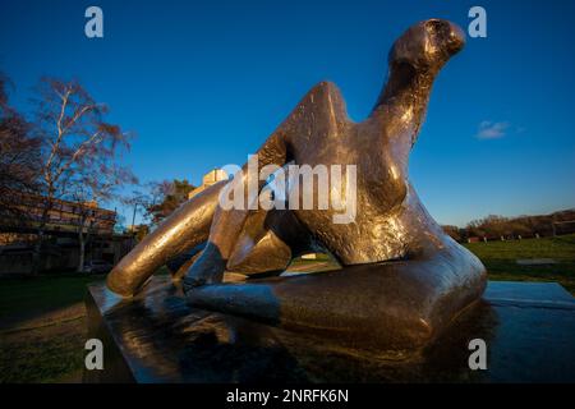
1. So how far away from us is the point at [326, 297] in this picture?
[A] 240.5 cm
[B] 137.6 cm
B
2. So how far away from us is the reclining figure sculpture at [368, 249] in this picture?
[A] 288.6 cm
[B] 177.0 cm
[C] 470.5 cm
B
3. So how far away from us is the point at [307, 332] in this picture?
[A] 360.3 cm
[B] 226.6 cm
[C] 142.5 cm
C
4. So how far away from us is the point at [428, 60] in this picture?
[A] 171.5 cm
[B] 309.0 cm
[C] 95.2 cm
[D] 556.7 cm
A
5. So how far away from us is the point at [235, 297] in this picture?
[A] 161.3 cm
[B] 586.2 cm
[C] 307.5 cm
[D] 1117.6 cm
A
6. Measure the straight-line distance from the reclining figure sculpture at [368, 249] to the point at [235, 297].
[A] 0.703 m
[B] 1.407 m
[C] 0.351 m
A
